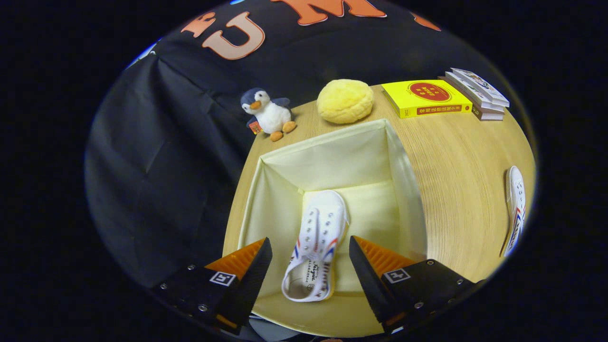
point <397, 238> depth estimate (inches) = 8.4
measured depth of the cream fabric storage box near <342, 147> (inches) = 8.1
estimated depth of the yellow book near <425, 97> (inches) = 11.6
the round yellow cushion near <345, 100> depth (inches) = 13.5
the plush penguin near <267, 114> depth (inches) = 18.8
